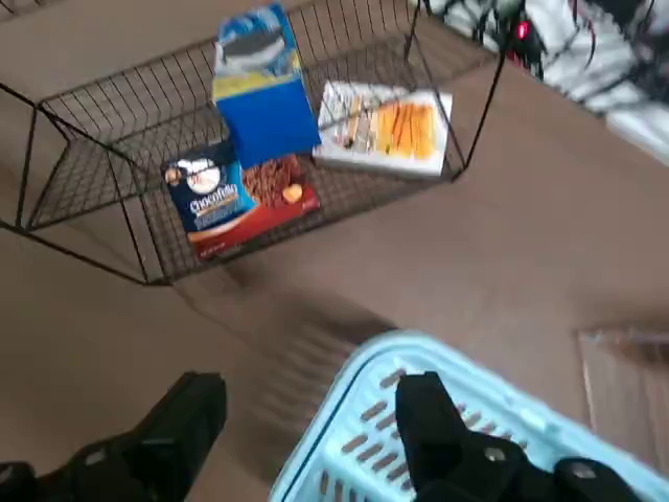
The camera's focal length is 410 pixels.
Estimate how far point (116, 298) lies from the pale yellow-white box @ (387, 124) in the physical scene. About 16.3 inches.
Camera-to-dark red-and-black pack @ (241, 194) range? About 18.6 inches.
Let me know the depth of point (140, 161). About 21.5 inches.
